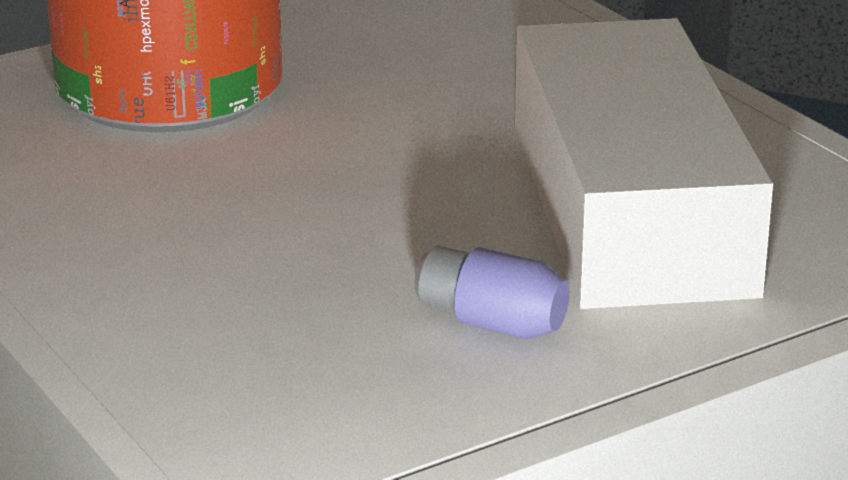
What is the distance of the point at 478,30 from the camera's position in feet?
2.433

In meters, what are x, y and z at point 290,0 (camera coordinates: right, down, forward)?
(-0.048, -0.086, 0.766)

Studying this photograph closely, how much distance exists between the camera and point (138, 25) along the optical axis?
2.124 feet

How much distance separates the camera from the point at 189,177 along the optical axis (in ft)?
2.104

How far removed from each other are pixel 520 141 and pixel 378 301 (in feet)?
0.350

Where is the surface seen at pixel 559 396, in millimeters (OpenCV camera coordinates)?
(34, 39, 534)

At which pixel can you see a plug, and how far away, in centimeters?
(493, 290), 54.9 centimeters

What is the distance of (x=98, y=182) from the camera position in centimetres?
63.8

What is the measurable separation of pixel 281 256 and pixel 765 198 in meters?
0.136

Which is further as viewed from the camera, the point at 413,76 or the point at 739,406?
the point at 413,76

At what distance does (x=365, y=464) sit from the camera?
1.667ft

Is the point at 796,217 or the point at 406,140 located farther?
the point at 406,140

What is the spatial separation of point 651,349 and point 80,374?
0.484ft

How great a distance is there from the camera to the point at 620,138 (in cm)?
58.5

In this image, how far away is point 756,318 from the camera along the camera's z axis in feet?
1.864

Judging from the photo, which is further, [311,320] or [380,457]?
[311,320]

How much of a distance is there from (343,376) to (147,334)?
5.6 centimetres

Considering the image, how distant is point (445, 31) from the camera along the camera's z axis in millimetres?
741
